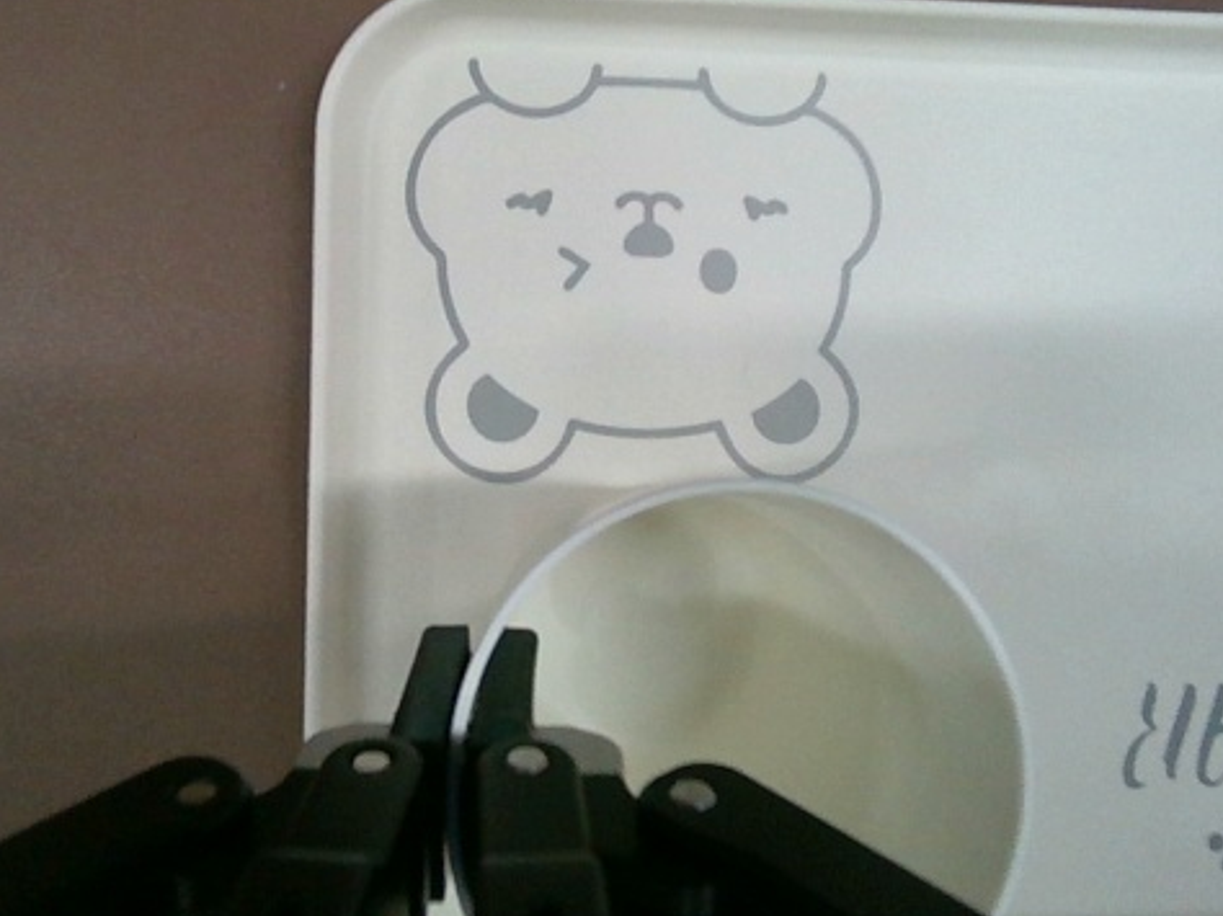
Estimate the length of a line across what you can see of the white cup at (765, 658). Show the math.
Real size ≈ 9.5 cm
Edge pixels: (531, 576), (1020, 748)
Size in pixels = √((1020 − 531)² + (748 − 576)²) = 518 px
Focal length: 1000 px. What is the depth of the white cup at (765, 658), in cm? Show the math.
Depth = focal length × real size ÷ size in pixels = 1000 × 9.5 ÷ 518 = 18.3 cm
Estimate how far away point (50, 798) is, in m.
0.208
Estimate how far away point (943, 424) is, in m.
0.222
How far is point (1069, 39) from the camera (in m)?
0.222
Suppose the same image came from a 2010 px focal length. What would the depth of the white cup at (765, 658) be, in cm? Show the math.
Depth = focal length × real size ÷ size in pixels = 2010 × 9.5 ÷ 518 = 36.9 cm
